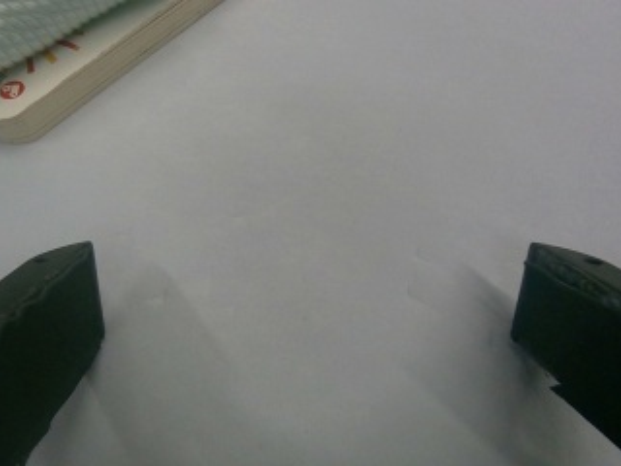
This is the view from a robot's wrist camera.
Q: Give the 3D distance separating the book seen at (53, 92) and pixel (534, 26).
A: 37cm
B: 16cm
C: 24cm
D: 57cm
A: B
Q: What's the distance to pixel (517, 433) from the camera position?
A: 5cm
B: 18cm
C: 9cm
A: C
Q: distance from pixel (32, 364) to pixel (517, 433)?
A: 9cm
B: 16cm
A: A
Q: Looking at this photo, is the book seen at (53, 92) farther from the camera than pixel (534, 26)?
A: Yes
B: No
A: B
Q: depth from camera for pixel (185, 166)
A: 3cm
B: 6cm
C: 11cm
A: C
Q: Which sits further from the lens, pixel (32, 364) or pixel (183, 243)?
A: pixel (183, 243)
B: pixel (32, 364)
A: A
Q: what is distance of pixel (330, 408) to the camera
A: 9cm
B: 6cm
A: A
